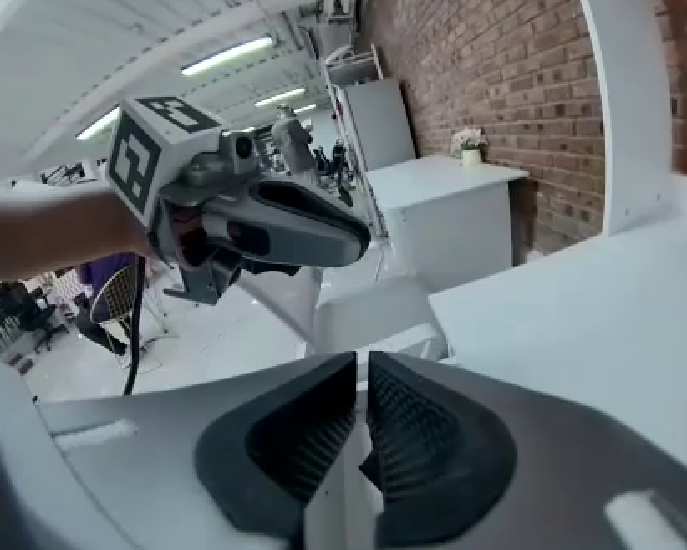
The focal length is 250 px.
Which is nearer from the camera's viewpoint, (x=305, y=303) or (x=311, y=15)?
(x=305, y=303)

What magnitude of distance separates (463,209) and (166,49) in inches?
142.27

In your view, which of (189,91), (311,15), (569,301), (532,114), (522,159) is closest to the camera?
(569,301)

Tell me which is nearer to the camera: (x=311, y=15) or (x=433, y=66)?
(x=433, y=66)

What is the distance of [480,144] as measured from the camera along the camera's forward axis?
110.3 centimetres

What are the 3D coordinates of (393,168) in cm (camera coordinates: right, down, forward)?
(37.2, -79.9, 175.9)

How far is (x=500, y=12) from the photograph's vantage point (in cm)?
53.0

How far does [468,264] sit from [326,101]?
419.3cm

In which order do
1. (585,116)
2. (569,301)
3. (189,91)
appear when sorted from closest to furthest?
(569,301)
(585,116)
(189,91)

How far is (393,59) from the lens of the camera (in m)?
1.84

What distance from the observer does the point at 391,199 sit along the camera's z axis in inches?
38.60

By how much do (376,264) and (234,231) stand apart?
2.12 metres

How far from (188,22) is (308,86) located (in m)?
2.26

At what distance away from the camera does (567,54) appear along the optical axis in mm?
400

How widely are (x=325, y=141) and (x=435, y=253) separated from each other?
3991 mm

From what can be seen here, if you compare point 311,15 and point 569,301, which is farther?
point 311,15

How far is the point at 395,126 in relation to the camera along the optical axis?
204.2 cm

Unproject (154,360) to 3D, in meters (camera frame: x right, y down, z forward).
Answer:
(-1.539, 0.739, 1.841)

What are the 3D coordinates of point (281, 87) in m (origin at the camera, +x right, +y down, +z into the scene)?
(-1.127, -3.135, 3.565)

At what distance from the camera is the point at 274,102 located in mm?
3733

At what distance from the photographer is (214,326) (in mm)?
2082

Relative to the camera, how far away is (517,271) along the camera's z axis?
346 millimetres

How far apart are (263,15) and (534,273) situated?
133.20 inches
